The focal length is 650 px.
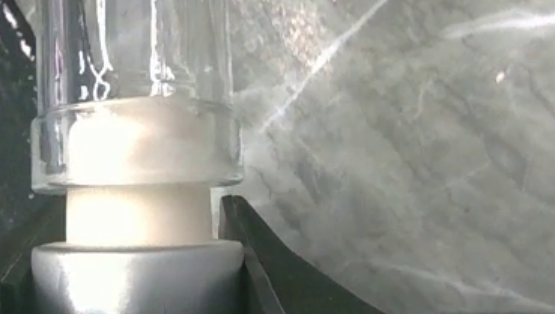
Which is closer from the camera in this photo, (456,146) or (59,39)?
(59,39)

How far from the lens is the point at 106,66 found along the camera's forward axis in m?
0.105

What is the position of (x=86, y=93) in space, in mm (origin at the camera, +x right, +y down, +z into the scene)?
(-32, -10, 104)

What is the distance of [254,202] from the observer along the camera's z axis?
0.623 ft

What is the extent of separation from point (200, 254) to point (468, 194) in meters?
0.092

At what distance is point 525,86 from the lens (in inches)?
6.34

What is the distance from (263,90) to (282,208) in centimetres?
3.3

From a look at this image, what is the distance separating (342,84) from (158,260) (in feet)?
0.311

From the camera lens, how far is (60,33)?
0.105 m

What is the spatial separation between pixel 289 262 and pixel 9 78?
154 millimetres

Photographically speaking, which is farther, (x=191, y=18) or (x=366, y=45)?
(x=366, y=45)

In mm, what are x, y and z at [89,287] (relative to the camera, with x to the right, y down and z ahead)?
(-28, 19, 94)

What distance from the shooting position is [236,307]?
3.96 inches

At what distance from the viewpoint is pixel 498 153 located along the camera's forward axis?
165 millimetres

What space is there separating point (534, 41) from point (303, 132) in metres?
0.060

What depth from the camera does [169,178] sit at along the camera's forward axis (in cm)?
9.9

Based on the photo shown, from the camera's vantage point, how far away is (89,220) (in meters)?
0.100

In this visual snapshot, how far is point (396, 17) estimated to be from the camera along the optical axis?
16.9 centimetres

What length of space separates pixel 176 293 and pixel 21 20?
15.3cm

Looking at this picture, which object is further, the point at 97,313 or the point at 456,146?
the point at 456,146

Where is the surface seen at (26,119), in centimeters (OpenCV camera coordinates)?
(-8.7, -1.3, 21.5)
